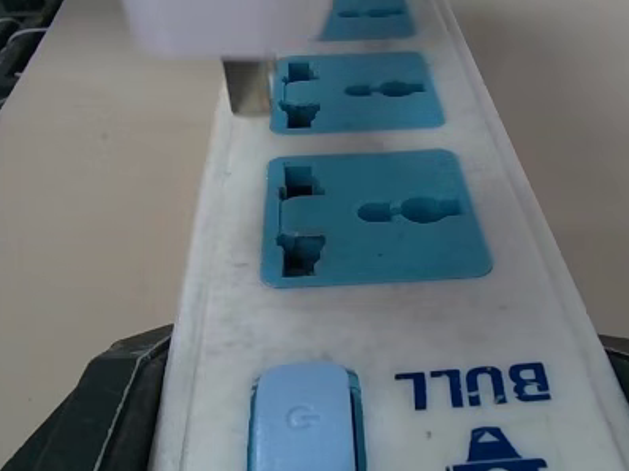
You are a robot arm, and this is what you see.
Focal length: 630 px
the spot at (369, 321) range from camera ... 7.6 centimeters
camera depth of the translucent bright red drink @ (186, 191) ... Not in view
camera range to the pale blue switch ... 6.3 centimeters
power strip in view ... Yes
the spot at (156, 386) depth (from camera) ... 7.6 centimeters
